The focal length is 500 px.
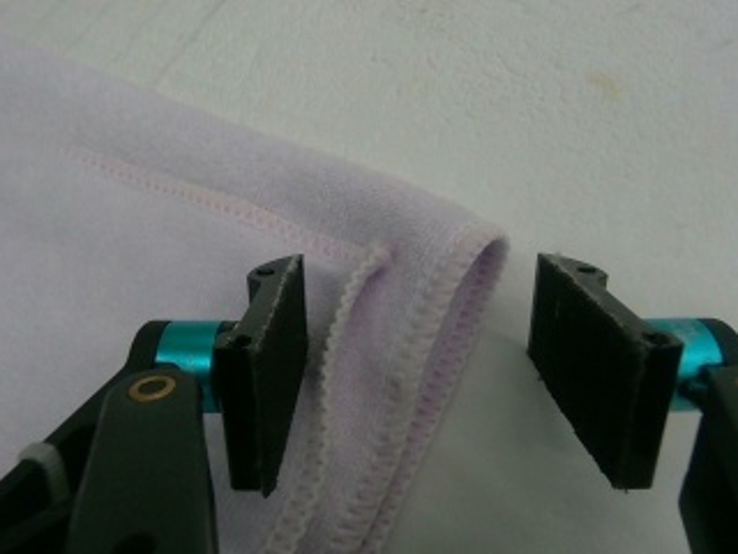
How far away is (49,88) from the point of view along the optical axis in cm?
14.8

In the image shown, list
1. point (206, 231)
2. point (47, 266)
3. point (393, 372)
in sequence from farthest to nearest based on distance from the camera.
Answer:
point (47, 266) → point (206, 231) → point (393, 372)

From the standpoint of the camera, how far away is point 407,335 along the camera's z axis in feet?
0.29

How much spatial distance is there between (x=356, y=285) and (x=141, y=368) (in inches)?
1.61

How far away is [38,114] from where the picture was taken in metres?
0.15

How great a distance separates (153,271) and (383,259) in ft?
0.17

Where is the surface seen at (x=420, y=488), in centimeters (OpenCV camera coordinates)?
(1.0, 3.9, 9.2)

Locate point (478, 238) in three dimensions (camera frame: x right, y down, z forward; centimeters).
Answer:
(2.0, -0.7, 9.4)

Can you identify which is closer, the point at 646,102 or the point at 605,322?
the point at 605,322

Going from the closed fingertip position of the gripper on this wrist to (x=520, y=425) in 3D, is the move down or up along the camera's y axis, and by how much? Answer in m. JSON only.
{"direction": "down", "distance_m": 0.024}

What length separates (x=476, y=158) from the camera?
13.1 cm

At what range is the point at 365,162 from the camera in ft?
0.44

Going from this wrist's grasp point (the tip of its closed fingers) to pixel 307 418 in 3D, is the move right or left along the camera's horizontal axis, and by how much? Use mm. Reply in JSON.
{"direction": "left", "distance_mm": 20}

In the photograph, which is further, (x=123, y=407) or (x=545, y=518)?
(x=545, y=518)

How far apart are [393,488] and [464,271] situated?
0.04 meters

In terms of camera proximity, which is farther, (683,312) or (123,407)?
(683,312)

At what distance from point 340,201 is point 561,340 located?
51mm

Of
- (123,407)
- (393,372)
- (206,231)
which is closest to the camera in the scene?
(123,407)

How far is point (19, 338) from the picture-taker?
0.400 feet

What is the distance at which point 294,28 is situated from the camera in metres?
0.16

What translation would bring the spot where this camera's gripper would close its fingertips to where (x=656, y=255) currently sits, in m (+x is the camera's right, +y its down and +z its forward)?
(0.057, -0.011, 0.002)

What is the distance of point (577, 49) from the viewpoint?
14.4cm

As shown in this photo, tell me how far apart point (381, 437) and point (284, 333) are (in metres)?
0.03

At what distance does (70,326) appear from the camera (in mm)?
120

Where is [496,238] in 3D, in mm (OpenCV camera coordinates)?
(25, -7, 97)

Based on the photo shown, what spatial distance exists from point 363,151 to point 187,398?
3.57 inches

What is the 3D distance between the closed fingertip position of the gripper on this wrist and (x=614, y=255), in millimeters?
50
